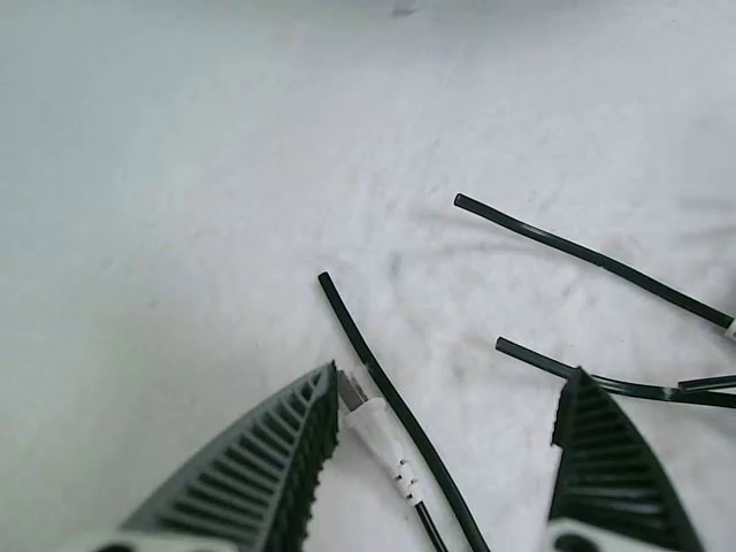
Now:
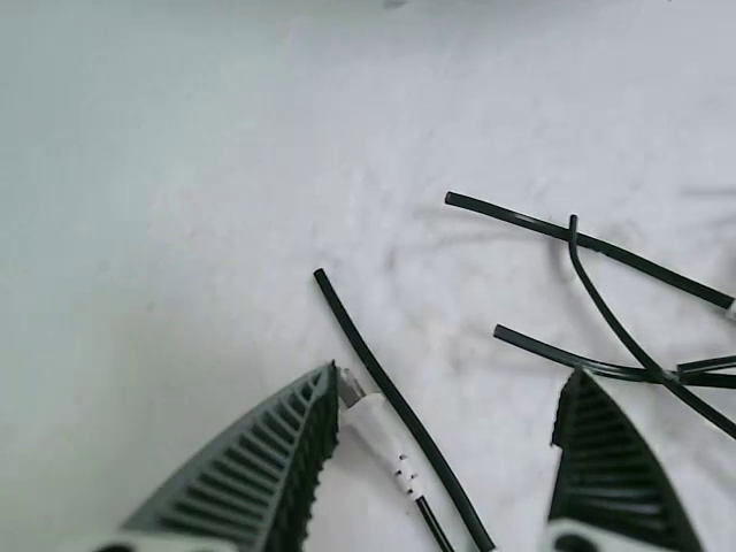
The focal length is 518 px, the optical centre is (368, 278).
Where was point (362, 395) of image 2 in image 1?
[365, 399]
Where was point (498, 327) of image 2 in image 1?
[500, 339]
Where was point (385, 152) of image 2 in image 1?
[391, 158]
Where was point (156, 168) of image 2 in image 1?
[161, 164]
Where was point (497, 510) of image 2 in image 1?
[494, 517]
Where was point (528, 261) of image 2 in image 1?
[530, 272]
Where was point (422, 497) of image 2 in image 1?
[421, 502]
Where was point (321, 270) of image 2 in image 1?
[325, 274]
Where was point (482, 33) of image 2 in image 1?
[489, 45]
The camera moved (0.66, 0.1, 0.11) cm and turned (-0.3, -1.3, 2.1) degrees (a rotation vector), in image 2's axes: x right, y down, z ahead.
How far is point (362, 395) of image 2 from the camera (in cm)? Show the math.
In image 1: (365, 399)
Lens distortion: small
Corrected for the turn = (365, 399) rotated by (0.3, 1.3, -2.1) degrees = (381, 396)
Parallax in x = 381 − 362 = 19 px
Pixels from centre = 381 − 368 = 13 px
Depth = (focal length × move right − pixels from centre × move ahead) / parallax = (518 × 0.66 − 13 × 0.11) / 19 = (341.88 − 1.43) / 19 = 340.45 / 19 = 17.9 cm
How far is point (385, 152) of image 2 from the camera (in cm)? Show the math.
In image 1: (391, 158)
Lens distortion: small
Corrected for the turn = (391, 158) rotated by (0.3, 1.3, -2.1) degrees = (398, 154)
Parallax in x = 398 − 385 = 13 px
Pixels from centre = 398 − 368 = 30 px
Depth = (focal length × move right − pixels from centre × move ahead) / parallax = (518 × 0.66 − 30 × 0.11) / 13 = (341.88 − 3.3) / 13 = 338.58 / 13 = 26.0 cm
